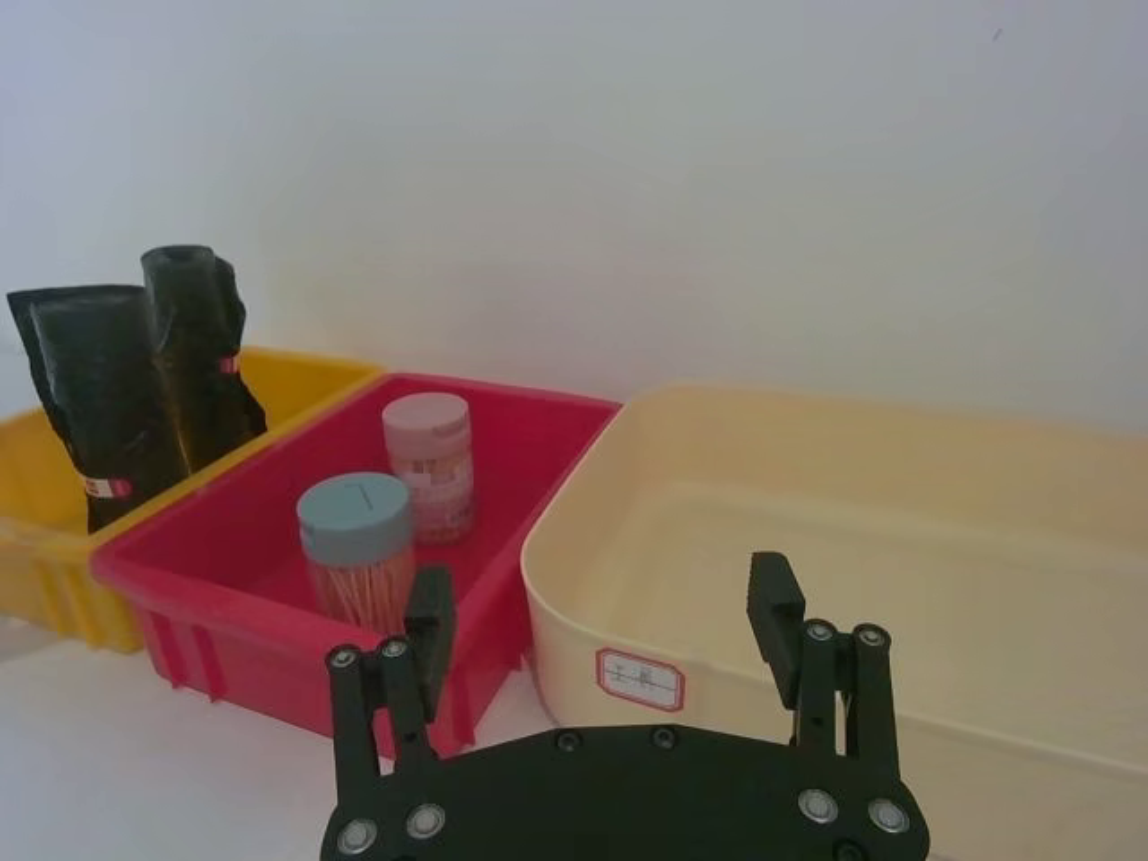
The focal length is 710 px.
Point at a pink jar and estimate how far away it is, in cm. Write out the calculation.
Pixel: (424, 426)
Endpoints: (423, 393), (437, 543)
Size in pixels = sqrt((437 - 423)^2 + (543 - 393)^2) = 151 px
Actual size ≈ 8.9 cm
Depth = focal length * actual size / size in pixels = 710 * 8.9 / 151 = 41.8 cm
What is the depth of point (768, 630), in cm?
15.8
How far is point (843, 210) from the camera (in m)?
0.423
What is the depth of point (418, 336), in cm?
56.3
